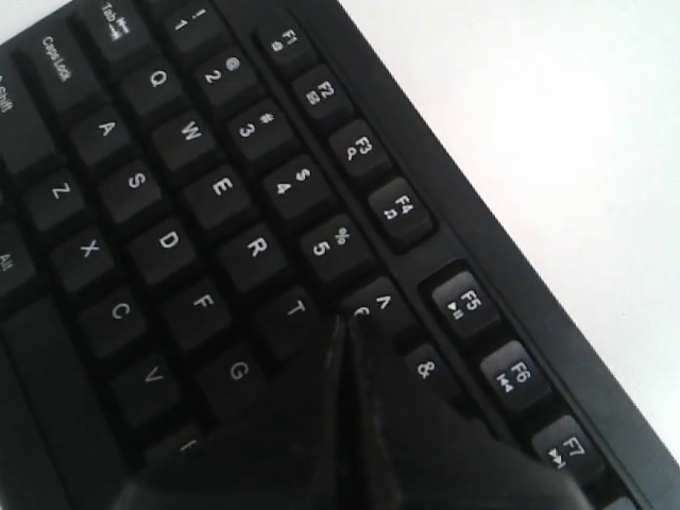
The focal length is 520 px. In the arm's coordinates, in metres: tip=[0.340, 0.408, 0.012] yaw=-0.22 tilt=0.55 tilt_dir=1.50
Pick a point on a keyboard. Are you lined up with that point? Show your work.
Keyboard: at (223, 177)
Spot straight below the gripper: (346, 379)
Gap right in the picture ≈ -0.033 m
Gap up in the picture ≈ 0.050 m
Picture right, in the arm's axes = (cos(yaw), sin(yaw)) = (cos(-0.22), sin(-0.22)) = (0.976, -0.218)
Picture up, in the arm's axes = (-sin(yaw), cos(yaw)) = (0.218, 0.976)
Move = gap right × picture right + gap up × picture up = -0.033 × (0.976, -0.218) + 0.050 × (0.218, 0.976) = (-0.021, 0.056) m
Goal = tip + move = (0.340, 0.408) + (-0.021, 0.056) = (0.319, 0.464) m
Distance to move = √((-0.021)² + 0.056²) = 0.060 m
Lined up (within 0.02 m)? 0.060 ≥ 0.02, so no
